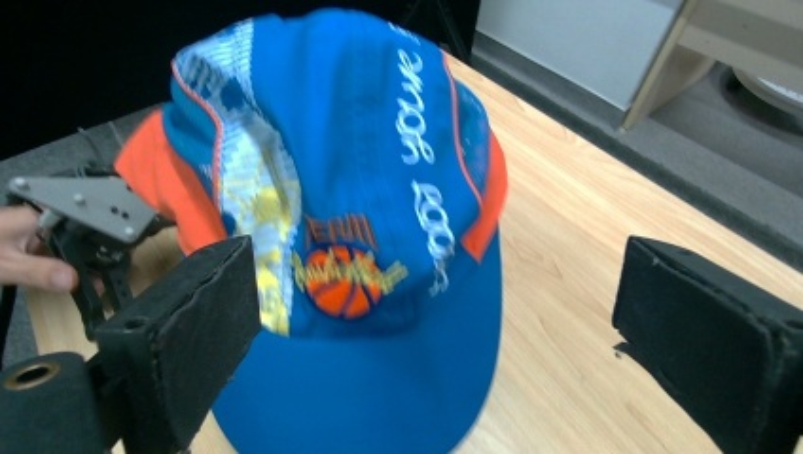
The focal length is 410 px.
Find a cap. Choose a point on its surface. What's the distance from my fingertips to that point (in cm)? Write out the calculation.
Where the fingertips would meet: at (433, 250), depth ≈ 11.2 cm
Cap: at (379, 227), depth ≈ 15.6 cm
Forward = object depth - fingertip depth = 15.6 - 11.2 = 4.4 cm
Right of the fingertips ≈ -1.7 cm
Down from the fingertips ≈ -0.6 cm
Distance = sqrt(forward^2 + right^2 + down^2) = sqrt(4.4^2 + (-1.7)^2 + (-0.6)^2) = 4.8 cm
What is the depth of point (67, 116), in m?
1.243
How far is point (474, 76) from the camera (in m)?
0.611
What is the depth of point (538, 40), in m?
1.559
